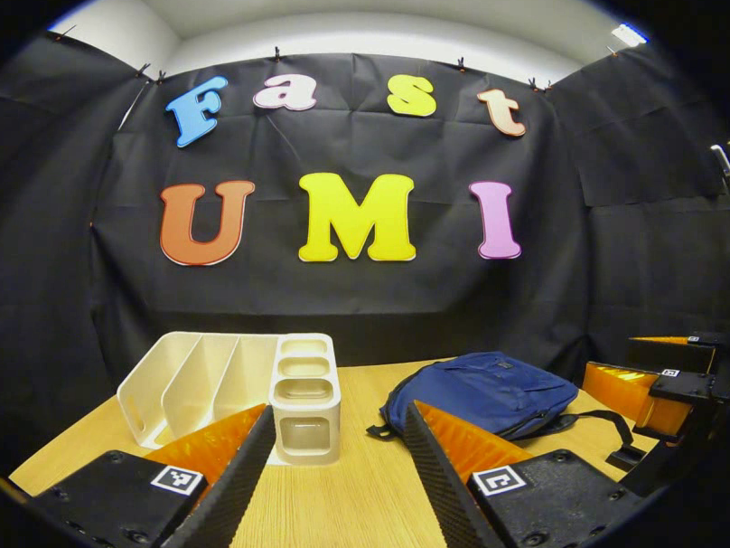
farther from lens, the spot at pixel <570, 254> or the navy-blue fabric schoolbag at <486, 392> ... the spot at pixel <570, 254>
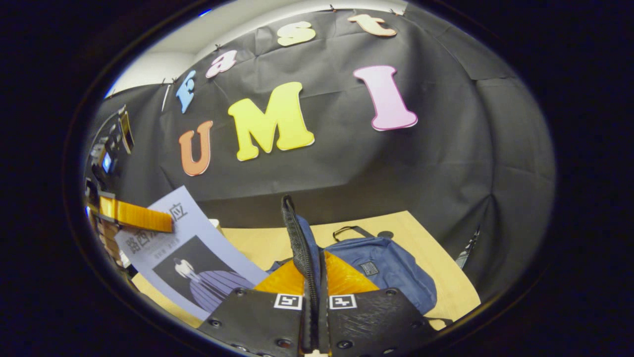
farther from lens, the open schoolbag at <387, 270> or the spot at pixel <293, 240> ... the open schoolbag at <387, 270>
